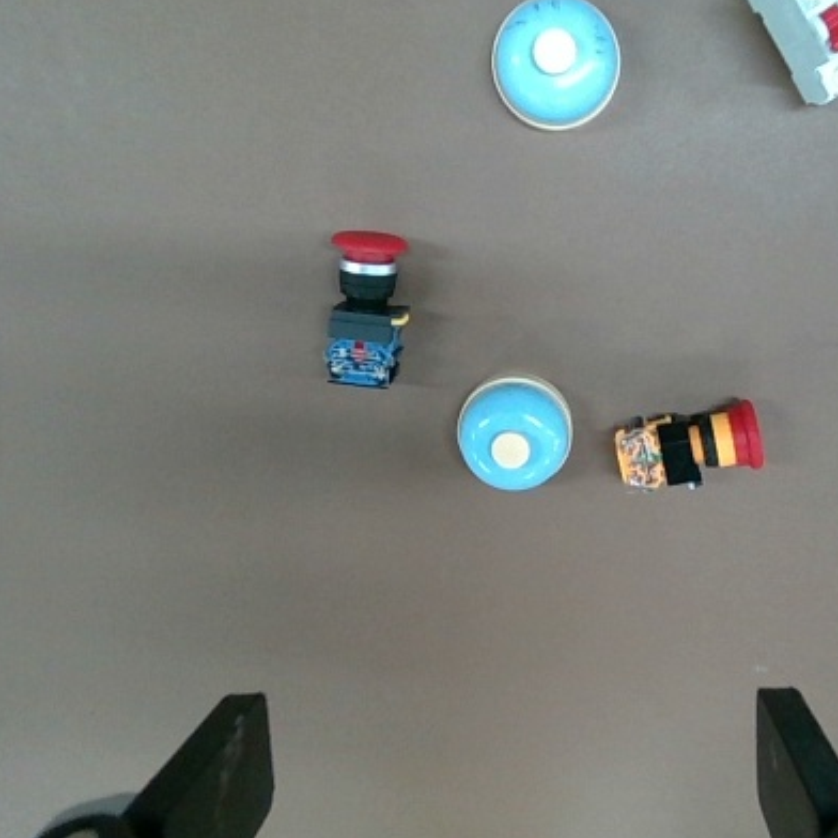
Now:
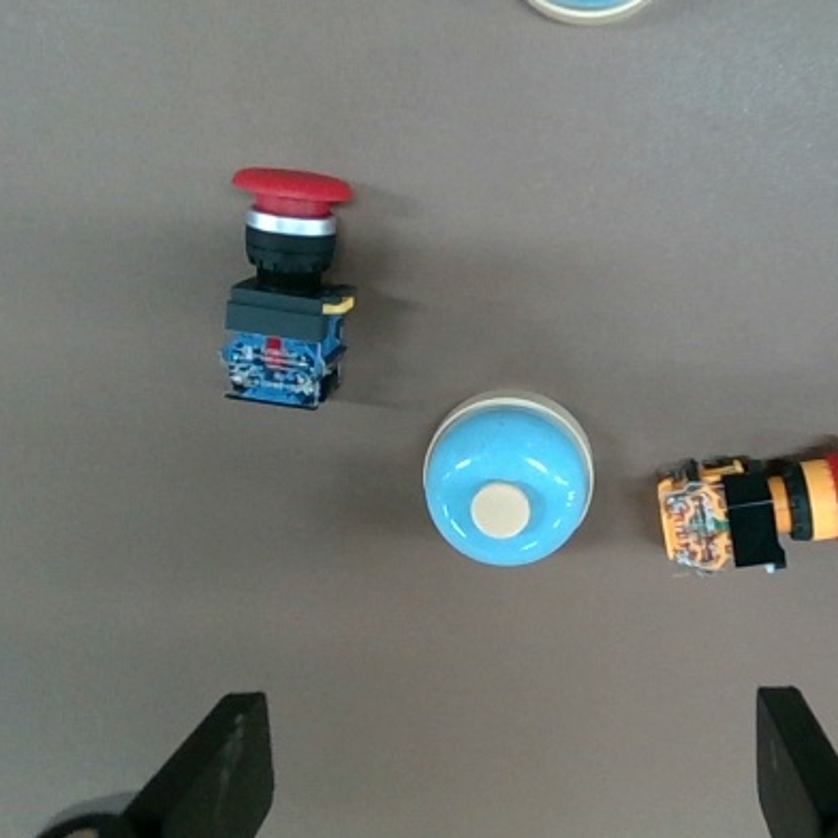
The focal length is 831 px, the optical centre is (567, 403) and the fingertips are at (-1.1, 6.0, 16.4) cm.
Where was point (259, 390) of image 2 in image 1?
[349, 376]
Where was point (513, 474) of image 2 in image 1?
[518, 427]
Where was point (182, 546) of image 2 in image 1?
[291, 487]
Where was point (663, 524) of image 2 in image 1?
[619, 458]
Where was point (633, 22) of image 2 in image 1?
[587, 129]
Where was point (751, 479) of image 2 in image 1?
[676, 426]
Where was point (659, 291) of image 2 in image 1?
[612, 303]
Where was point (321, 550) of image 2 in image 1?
[388, 486]
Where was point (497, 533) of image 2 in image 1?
[508, 467]
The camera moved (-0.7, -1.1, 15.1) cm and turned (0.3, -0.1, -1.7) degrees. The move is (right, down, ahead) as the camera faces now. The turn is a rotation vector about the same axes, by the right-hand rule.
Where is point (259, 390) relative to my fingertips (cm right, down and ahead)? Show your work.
In image 1: (349, 376)
Lens distortion: small
Corrected for the turn = (349, 376) rotated by (-0.3, 0.1, 1.7) degrees = (351, 374)
Parallax in x = 351 - 259 = 92 px
Pixels from centre = 351 - 567 = -216 px
Depth = (focal length * move right - pixels from centre * move ahead) / parallax = (831 * (-0.7) - (-216) * 15.1) / 92 = (-581.7 - (-3261.6)) / 92 = 2679.9 / 92 = 29.1 cm
Right of the camera = (x - centre x) * depth / focal length = (259 - 567) * 29.1 / 831 = -10.8 cm
Down from the camera = (y - centre y) * depth / focal length = (390 - 403) * 29.1 / 831 = -0.5 cm
Offset = (right, down, depth) - fingertips = (-10.8, -0.5, 29.1) - (-1.1, 6.0, 16.4) = (-9.7, -6.5, 12.7) cm
Between the fingers? no
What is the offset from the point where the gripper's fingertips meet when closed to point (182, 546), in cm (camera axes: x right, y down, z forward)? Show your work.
In image 1: (291, 487)
Lens distortion: small
Corrected for the turn = (291, 487) rotated by (-0.3, 0.1, 1.7) degrees = (290, 483)
Parallax in x = 290 - 182 = 108 px
Pixels from centre = 290 - 567 = -277 px
Depth = (focal length * move right - pixels from centre * move ahead) / parallax = (831 * (-0.7) - (-277) * 15.1) / 108 = (-581.7 - (-4182.7)) / 108 = 3601 / 108 = 33.3 cm
Right of the camera = (x - centre x) * depth / focal length = (182 - 567) * 33.3 / 831 = -15.4 cm
Down from the camera = (y - centre y) * depth / focal length = (546 - 403) * 33.3 / 831 = 5.7 cm
Offset = (right, down, depth) - fingertips = (-15.4, 5.7, 33.3) - (-1.1, 6.0, 16.4) = (-14.3, -0.3, 16.9) cm
Between the fingers? no
